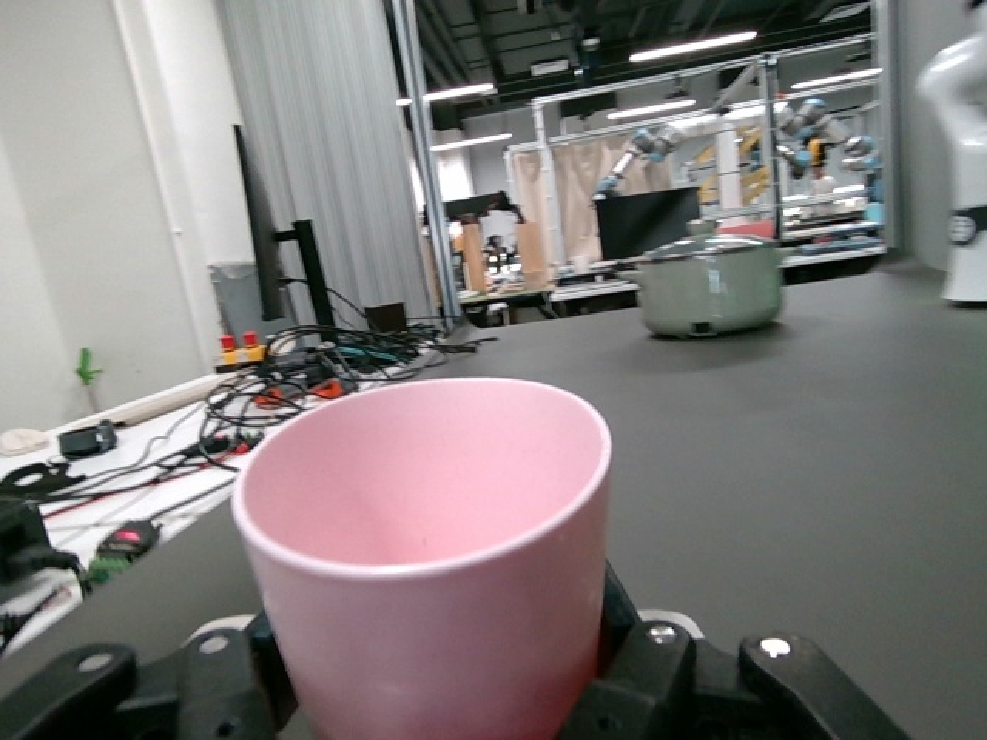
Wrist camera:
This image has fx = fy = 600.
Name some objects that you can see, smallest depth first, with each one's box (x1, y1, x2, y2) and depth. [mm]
black cable bundle: [20, 324, 494, 504]; 1097 mm
black computer monitor: [233, 125, 285, 321]; 1136 mm

